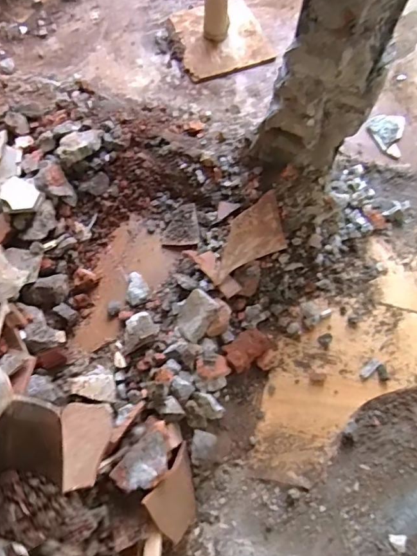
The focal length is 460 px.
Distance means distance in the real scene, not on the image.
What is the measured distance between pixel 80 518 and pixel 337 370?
1.708ft

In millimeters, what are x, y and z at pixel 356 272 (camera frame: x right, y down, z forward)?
(301, -11, 942)

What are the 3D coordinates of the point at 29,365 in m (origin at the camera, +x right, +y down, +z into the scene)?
(-0.314, 0.154, 0.783)

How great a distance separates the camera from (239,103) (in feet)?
3.760

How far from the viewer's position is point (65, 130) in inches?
37.33

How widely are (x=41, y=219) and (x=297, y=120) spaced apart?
0.520 m

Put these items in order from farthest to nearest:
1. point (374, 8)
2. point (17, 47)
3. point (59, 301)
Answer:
point (17, 47) → point (59, 301) → point (374, 8)

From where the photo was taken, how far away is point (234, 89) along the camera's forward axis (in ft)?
3.803

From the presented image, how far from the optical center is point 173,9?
1.244 m

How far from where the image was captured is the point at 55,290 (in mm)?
886

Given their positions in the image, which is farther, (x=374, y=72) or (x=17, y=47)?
(x=17, y=47)

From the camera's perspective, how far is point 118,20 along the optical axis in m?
1.229

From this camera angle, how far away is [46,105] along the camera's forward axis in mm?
988

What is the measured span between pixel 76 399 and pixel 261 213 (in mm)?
502

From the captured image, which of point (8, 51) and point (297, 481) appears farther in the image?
point (8, 51)

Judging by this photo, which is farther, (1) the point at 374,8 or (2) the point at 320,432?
(2) the point at 320,432

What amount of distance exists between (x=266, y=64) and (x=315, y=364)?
2.498ft

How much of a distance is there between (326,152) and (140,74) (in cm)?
56.8

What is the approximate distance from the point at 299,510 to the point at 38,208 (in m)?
0.745

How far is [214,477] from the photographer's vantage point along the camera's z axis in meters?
0.819

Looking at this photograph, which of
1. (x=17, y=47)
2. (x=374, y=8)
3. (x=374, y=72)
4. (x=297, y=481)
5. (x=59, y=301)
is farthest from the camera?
(x=17, y=47)

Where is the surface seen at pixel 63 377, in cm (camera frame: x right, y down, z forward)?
(-27.6, 18.9, 85.2)

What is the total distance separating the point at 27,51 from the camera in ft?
3.883
